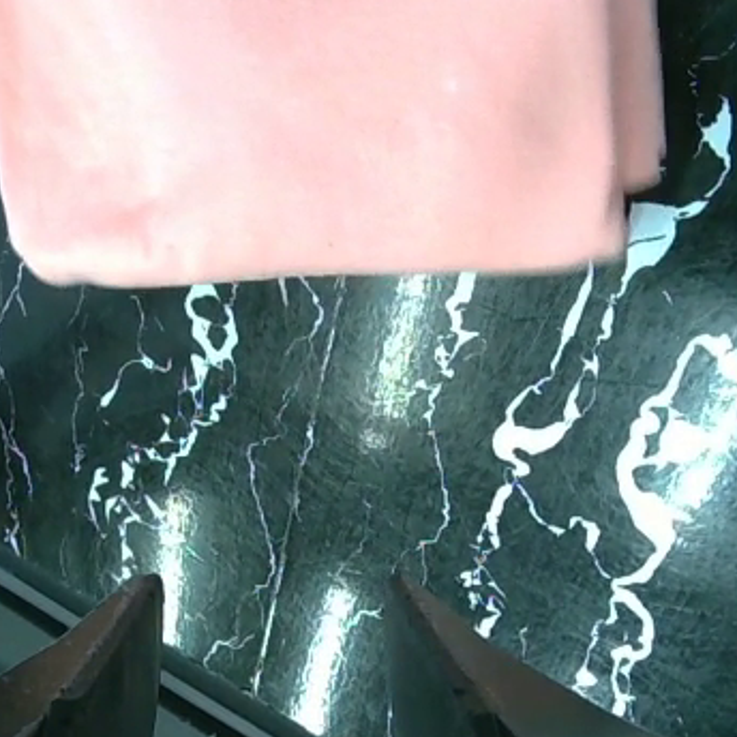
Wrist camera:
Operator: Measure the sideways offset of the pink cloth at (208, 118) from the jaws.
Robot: left: 20 millimeters
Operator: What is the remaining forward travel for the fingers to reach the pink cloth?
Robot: roughly 177 millimeters
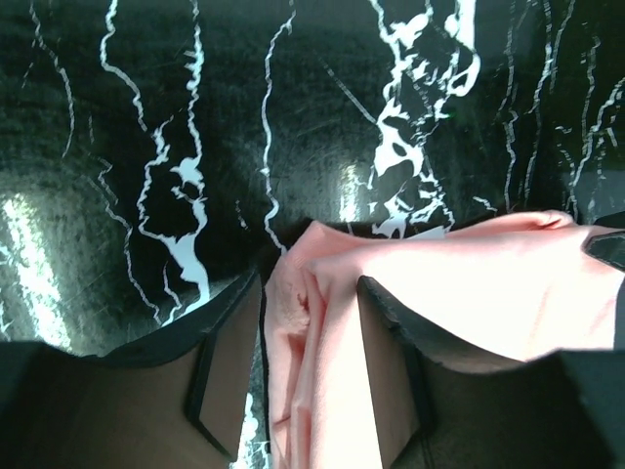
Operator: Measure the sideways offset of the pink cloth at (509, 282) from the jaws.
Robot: right: 110 millimeters
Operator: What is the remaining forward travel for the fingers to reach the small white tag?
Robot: roughly 50 millimeters
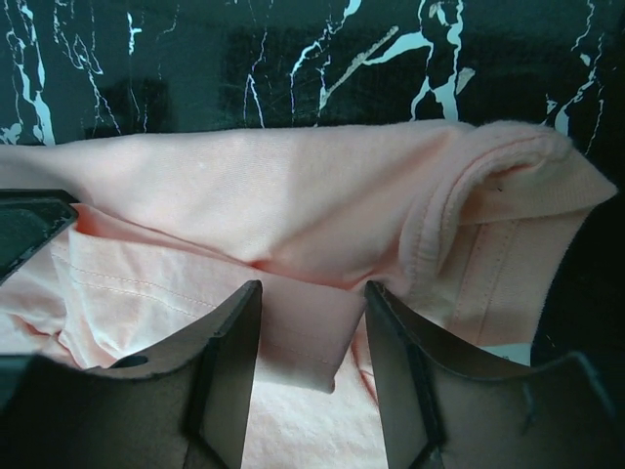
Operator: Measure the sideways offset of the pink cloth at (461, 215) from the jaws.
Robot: right: 47 millimeters
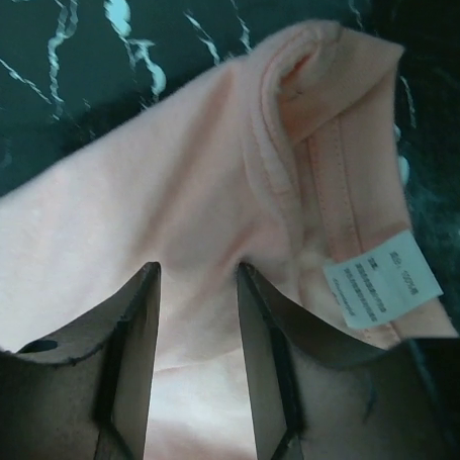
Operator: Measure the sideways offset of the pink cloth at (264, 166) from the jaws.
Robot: right: 22 millimeters
